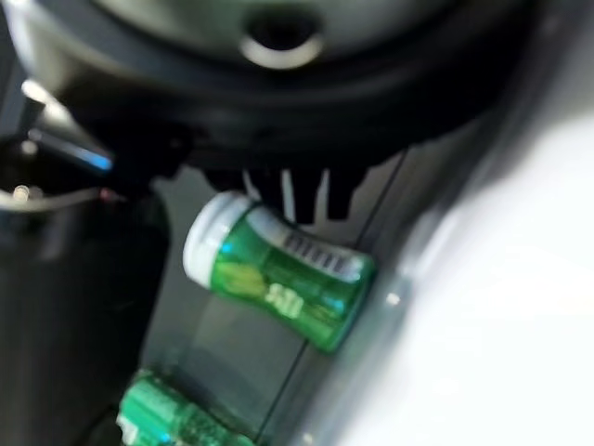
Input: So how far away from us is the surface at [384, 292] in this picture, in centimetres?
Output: 9.5
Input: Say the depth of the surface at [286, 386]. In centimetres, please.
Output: 25.5
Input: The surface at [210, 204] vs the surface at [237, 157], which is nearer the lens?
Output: surface at [237, 157]
